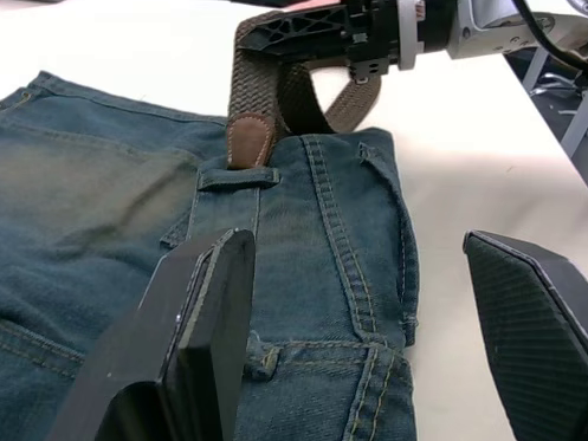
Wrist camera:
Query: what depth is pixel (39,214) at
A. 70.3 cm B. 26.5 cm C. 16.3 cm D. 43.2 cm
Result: B.
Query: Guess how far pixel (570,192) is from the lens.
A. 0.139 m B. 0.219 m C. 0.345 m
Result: C.
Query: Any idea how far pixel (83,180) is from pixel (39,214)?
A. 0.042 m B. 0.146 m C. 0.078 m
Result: A.
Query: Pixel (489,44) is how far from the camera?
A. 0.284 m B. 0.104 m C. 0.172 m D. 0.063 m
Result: A.
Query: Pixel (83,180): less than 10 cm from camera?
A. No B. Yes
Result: A.
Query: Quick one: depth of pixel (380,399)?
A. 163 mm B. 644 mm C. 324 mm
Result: A.
